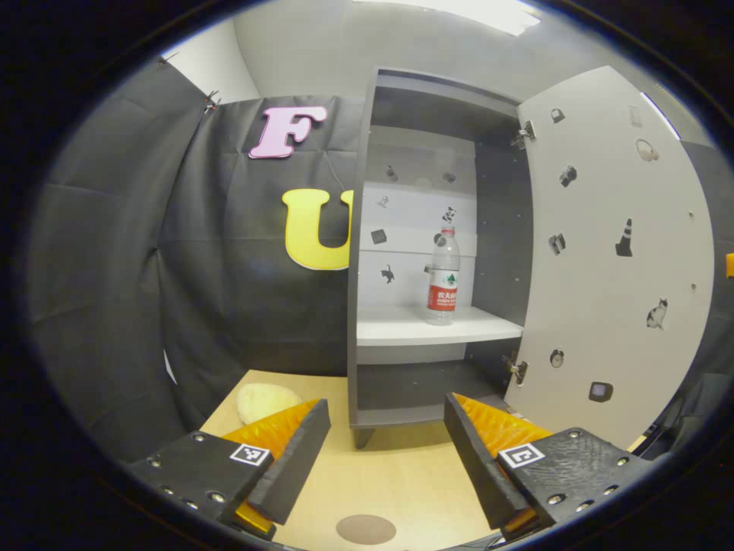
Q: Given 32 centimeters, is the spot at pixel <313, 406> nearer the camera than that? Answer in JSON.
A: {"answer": true}
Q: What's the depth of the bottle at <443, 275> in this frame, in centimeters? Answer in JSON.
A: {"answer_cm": 49.6}
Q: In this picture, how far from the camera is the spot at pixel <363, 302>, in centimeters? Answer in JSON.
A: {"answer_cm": 69.1}
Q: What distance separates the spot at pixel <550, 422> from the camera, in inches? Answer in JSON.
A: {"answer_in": 11.0}
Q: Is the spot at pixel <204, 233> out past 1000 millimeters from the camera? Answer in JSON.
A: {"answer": false}
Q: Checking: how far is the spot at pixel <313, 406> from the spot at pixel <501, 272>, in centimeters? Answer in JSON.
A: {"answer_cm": 58.2}
